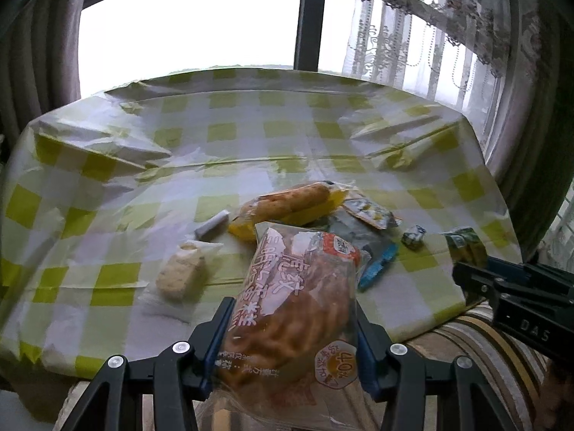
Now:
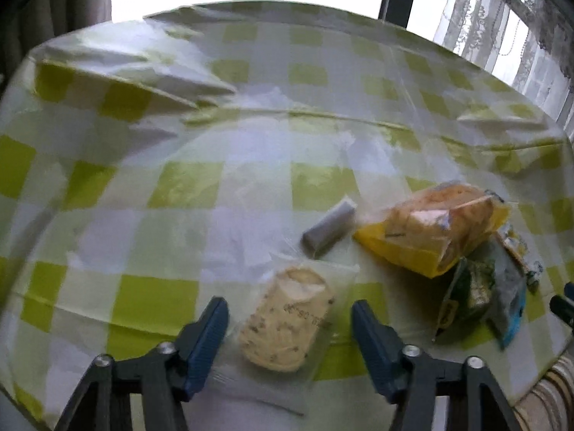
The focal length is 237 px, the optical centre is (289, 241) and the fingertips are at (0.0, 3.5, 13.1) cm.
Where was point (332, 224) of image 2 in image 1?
[212, 224]
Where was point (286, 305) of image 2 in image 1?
[177, 259]
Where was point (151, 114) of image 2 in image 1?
[116, 176]
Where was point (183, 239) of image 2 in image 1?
[135, 244]
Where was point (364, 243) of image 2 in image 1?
[234, 233]
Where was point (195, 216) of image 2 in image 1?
[142, 232]
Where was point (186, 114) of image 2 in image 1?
[138, 174]
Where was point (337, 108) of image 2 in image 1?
[240, 154]
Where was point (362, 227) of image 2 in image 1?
[231, 224]
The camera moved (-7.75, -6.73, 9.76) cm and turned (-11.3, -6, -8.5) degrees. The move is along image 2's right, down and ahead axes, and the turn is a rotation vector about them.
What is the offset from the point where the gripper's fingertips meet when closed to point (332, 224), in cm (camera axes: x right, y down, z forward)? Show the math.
Match in image 1: (212, 224)
Lens distortion: small
With the camera's turn undone = (212, 224) rotated by (11.3, 6, 8.5) degrees = (243, 167)
Parallax in x = 243 − 332 = -89 px
Pixels from centre = 243 − 289 = -46 px
Depth = (focal length × move right − pixels from centre × move ahead) ÷ parallax = (237 × (-7.75) − (-46) × 9.76) ÷ (-89) = (-1836.75 − (-448.96)) ÷ (-89) = -1387.79 ÷ (-89) = 15.6 cm
Right of the camera = (x − centre x) × depth ÷ focal length = (332 − 289) × 15.6 ÷ 237 = 2.8 cm
Down from the camera = (y − centre y) × depth ÷ focal length = (224 − 241) × 15.6 ÷ 237 = -1.1 cm
From the fingertips = (right, down, depth) − fingertips = (2.8, -1.1, 15.6) − (0.0, 3.5, 13.1) = (2.8, -4.6, 2.5) cm
Between the fingers? no
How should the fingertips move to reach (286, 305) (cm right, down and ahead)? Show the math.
Match in image 1: (177, 259)
Lens distortion: small
With the camera's turn undone = (177, 259) rotated by (11.3, 6, 8.5) degrees = (207, 198)
Parallax in y = 198 − 305 = -107 px
Pixels from centre = 198 − 241 = -43 px
Depth = (focal length × move down − pixels from centre × move ahead) ÷ parallax = (237 × (-6.73) − (-43) × 9.76) ÷ (-107) = (-1595.01 − (-419.68)) ÷ (-107) = -1175.33 ÷ (-107) = 11.0 cm
Right of the camera = (x − centre x) × depth ÷ focal length = (286 − 289) × 11.0 ÷ 237 = -0.1 cm
Down from the camera = (y − centre y) × depth ÷ focal length = (305 − 241) × 11.0 ÷ 237 = 3.0 cm
From the fingertips = (right, down, depth) − fingertips = (-0.1, 3.0, 11.0) − (0.0, 3.5, 13.1) = (-0.1, -0.5, -2.1) cm
Between the fingers? yes
